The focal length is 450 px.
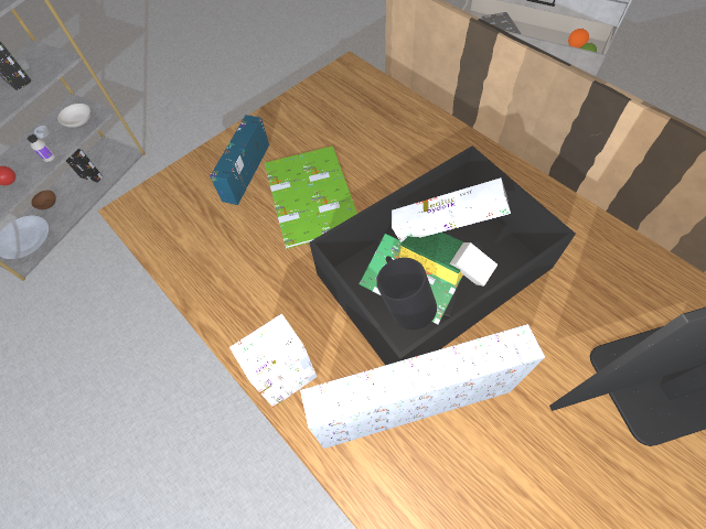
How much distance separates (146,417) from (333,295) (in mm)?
1006

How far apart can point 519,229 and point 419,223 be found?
0.24 m

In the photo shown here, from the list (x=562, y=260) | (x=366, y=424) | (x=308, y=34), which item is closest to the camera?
(x=366, y=424)

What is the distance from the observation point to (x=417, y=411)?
68.0 centimetres

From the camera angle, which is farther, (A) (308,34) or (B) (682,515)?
(A) (308,34)

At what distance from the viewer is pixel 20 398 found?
1543 millimetres

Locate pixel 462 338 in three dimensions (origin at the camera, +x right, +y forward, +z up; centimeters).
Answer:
(19.8, 81.3, -13.5)

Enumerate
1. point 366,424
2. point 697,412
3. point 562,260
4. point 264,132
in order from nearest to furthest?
point 366,424
point 697,412
point 562,260
point 264,132

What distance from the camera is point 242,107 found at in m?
2.22

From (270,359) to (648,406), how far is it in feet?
2.00

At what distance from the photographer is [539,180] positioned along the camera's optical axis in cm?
98.5

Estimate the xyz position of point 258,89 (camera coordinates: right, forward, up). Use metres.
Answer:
(-0.478, 2.282, 0.887)

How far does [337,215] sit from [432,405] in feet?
1.47

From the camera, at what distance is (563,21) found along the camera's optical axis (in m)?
2.02

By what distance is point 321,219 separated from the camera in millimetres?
949

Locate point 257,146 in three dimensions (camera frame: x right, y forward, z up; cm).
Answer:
(-21.6, 101.7, 26.8)

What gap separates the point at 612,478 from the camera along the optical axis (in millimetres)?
690

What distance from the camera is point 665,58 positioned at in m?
2.25

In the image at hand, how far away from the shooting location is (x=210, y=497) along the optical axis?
1361mm

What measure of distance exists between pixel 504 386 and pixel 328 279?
347 mm

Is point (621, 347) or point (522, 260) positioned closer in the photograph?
point (621, 347)

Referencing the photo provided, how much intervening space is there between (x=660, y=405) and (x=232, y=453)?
1.18 metres
